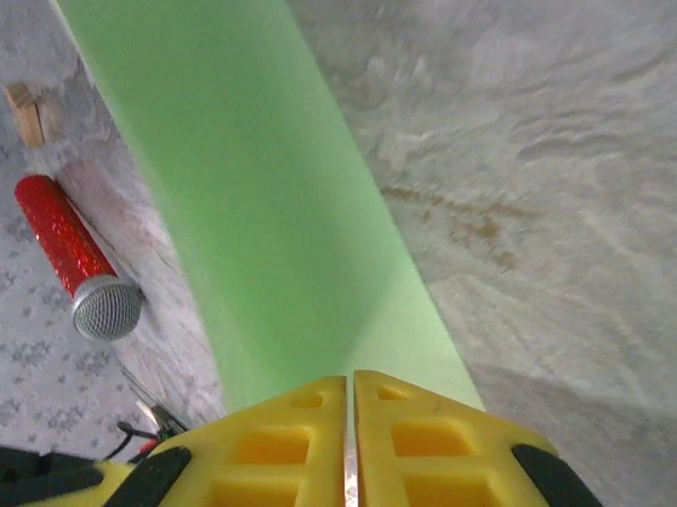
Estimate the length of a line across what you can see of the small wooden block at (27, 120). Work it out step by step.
Physical size ≈ 6.3 cm
Edge pixels: (15, 82), (37, 147)
Apparent size = √((37 − 15)² + (147 − 82)²) = 69 px
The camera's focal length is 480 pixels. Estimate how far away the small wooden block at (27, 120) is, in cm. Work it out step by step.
Distance = focal length × physical size / apparent size = 480 × 6.3 / 69 = 43.8 cm
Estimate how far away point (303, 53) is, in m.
0.11
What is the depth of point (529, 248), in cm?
8.7
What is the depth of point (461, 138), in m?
0.09
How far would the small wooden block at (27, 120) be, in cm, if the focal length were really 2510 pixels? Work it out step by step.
Distance = focal length × physical size / apparent size = 2510 × 6.3 / 69 = 229.2 cm
